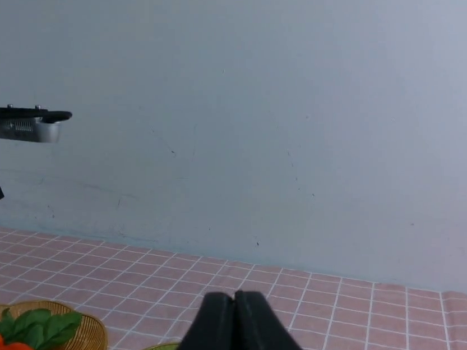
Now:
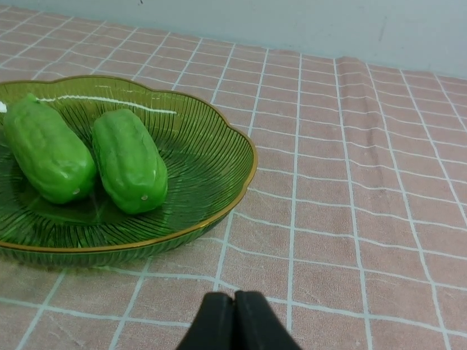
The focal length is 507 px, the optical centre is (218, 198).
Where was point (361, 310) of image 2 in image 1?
out of view
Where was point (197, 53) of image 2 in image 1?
[307, 292]
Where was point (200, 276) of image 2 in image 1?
out of view
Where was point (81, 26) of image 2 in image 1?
[207, 267]
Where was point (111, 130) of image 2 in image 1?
out of view
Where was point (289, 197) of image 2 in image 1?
out of view
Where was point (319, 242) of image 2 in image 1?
out of view
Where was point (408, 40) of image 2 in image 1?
out of view
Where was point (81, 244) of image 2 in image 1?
out of view
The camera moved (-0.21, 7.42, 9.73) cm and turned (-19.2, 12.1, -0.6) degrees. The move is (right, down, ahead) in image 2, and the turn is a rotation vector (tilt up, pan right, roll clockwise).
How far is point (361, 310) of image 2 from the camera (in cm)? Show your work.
In image 1: out of view, so can't triangulate
Depth by eye ≈ 32.7 cm
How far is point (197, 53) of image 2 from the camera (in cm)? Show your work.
In image 1: (307, 292)
Lens distortion: small
Corrected for the turn = (307, 292) rotated by (19.2, -12.1, 0.6) degrees = (198, 120)
Disparity in y = 120 − 53 = 67 px
Pixels from centre = 120 − 198 = -78 px
Depth = (focal length × move down − pixels from centre × move ahead) ÷ disparity = (507 × 7.42 − (-78) × 9.73) ÷ 67 = (3761.94 − (-758.94)) ÷ 67 = 4520.88 ÷ 67 = 67.5 cm
